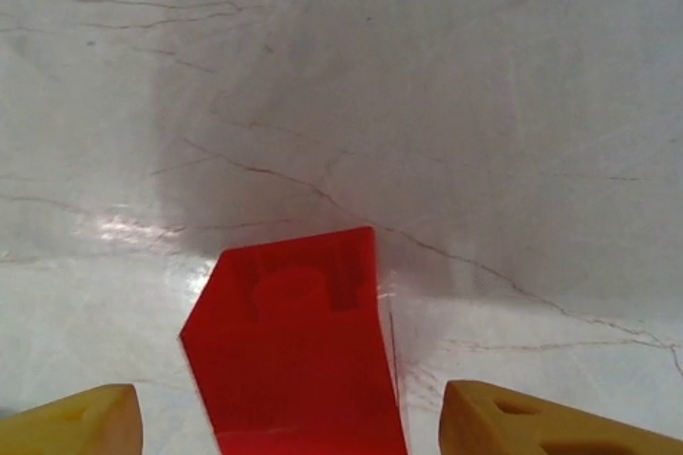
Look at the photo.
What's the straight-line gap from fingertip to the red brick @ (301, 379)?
1.0 cm
